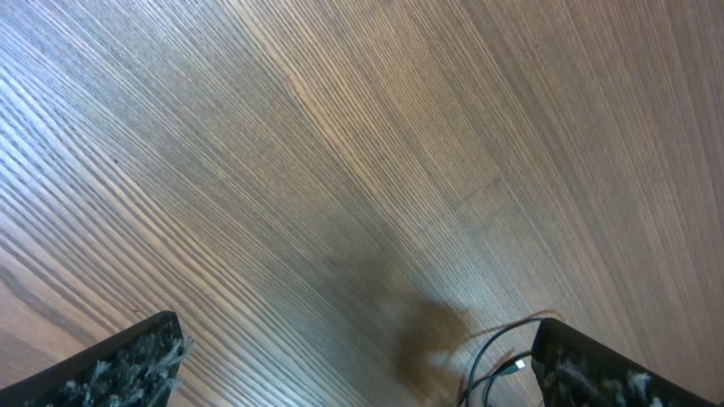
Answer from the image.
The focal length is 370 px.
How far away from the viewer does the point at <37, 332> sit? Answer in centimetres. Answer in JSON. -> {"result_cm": 27.3}
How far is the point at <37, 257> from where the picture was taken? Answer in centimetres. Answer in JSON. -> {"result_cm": 25.4}
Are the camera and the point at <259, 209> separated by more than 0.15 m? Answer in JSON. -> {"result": true}
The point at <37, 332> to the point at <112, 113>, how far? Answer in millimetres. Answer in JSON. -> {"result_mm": 180}
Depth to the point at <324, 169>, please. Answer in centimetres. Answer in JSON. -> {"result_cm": 27.8}
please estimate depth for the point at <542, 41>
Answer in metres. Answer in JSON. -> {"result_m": 0.282}
